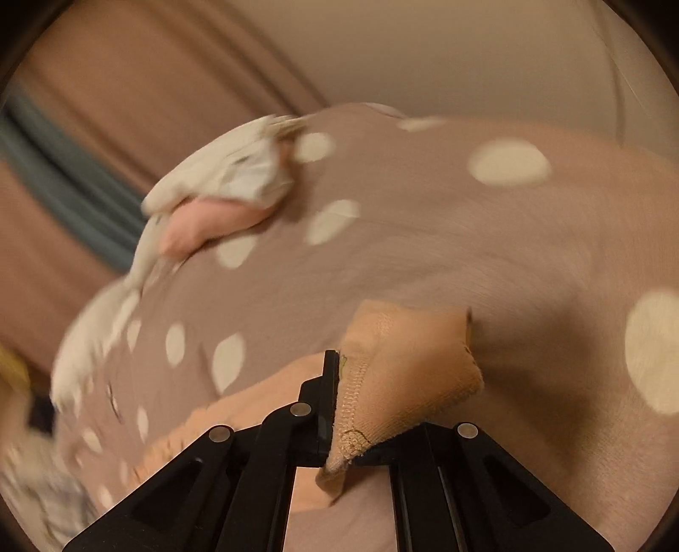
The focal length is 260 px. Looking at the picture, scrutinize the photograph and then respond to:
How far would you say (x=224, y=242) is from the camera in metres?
0.378

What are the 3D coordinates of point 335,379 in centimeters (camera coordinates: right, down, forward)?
(-0.1, 3.3, 9.6)

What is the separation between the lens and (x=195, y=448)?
0.059 m

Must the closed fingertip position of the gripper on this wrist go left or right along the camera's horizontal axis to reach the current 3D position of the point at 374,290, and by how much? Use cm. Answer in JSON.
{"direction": "right", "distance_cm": 2.5}

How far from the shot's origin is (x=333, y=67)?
748 millimetres

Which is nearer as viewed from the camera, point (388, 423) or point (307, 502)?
point (388, 423)

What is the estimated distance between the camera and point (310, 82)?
36.65 inches

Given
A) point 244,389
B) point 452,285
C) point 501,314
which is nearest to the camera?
point 501,314

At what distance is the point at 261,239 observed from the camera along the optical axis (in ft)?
1.172

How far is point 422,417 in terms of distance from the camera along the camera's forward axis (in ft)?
0.237

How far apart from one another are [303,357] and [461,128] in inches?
11.26

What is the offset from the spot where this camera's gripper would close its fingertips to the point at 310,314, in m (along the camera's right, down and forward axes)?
(-0.026, -0.018, 0.097)

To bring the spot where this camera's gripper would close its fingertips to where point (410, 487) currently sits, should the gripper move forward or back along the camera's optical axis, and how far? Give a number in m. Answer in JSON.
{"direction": "back", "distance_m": 0.079}

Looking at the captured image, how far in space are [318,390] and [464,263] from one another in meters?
0.121

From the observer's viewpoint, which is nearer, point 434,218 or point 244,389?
point 434,218

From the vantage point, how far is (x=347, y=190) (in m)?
0.295

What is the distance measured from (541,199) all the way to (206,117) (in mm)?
1219

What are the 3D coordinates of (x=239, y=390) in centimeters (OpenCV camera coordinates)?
(-9.8, 9.6, 23.2)

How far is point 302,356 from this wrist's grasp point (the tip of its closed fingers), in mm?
84

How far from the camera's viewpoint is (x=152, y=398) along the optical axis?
0.360 metres

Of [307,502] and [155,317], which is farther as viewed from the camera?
[155,317]

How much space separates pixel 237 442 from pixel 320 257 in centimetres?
21.0

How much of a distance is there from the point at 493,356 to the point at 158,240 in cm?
94.1

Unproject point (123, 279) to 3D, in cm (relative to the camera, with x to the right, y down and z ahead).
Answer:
(-71.1, -4.3, 65.0)

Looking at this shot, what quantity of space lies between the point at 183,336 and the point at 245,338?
0.575 ft

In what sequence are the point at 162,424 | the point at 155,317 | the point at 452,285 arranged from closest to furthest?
the point at 452,285 < the point at 162,424 < the point at 155,317

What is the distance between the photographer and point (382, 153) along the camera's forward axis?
0.294 m
